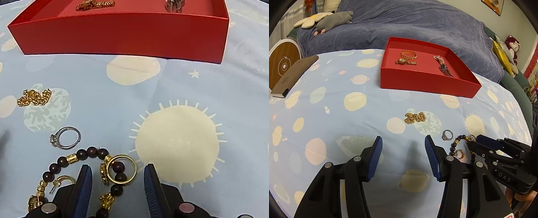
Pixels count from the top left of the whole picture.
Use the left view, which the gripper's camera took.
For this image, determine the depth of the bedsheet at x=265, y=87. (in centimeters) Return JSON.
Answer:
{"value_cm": 15.7}
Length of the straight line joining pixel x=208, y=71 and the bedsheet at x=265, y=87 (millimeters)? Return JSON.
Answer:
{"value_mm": 57}
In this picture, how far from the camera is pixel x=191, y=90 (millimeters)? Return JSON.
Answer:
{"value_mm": 166}
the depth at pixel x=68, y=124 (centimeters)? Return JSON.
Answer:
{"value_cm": 16.2}
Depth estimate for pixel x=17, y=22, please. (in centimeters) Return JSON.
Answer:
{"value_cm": 21.0}
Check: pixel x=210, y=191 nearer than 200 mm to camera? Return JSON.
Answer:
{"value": true}
